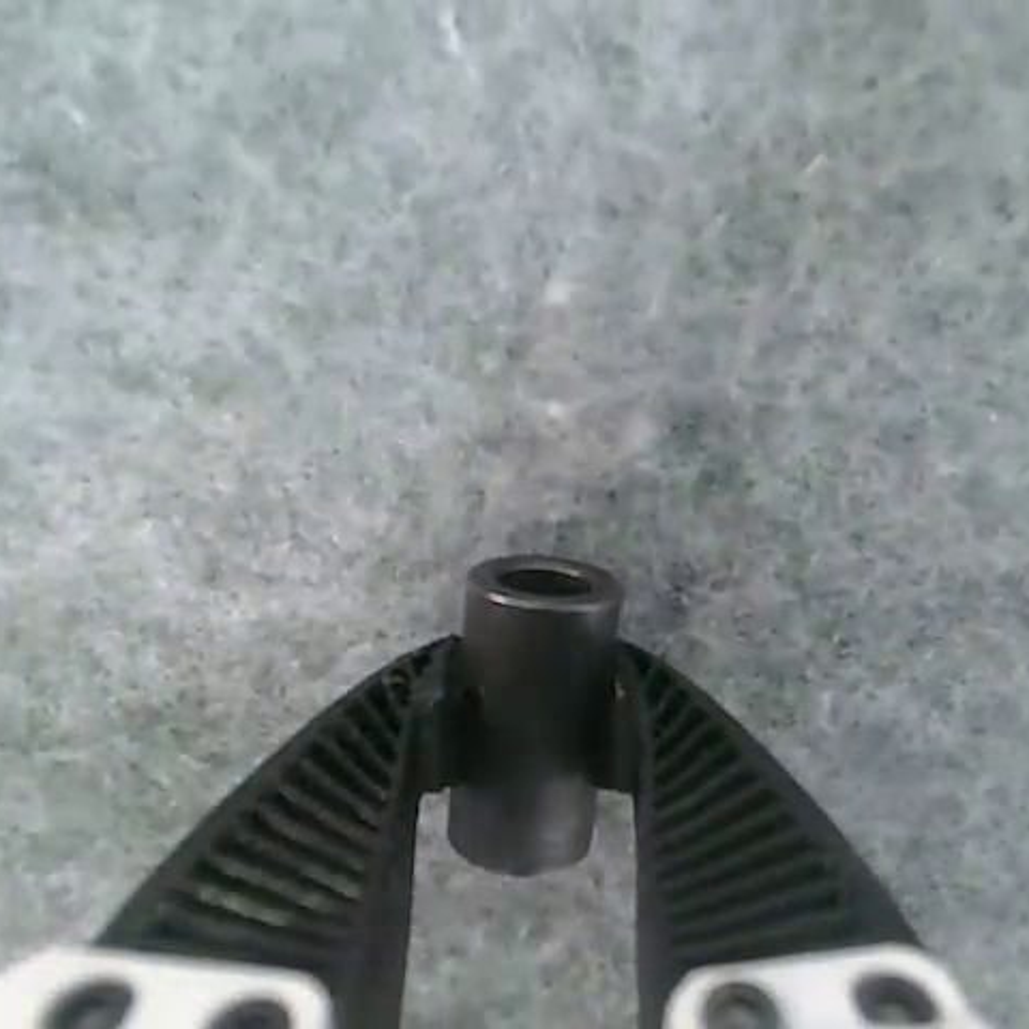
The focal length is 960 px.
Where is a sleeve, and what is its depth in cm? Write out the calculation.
Pixel: (530, 755)
Endpoints: (525, 876), (533, 556)
Apparent span = √((533 - 525)² + (876 - 556)²) = 320 px
True span ≈ 3.9 cm
Depth = focal length · true span / apparent span = 960 · 3.9 / 320 = 11.7 cm
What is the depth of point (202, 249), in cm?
12.4
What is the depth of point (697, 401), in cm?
12.8
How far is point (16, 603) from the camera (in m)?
0.13
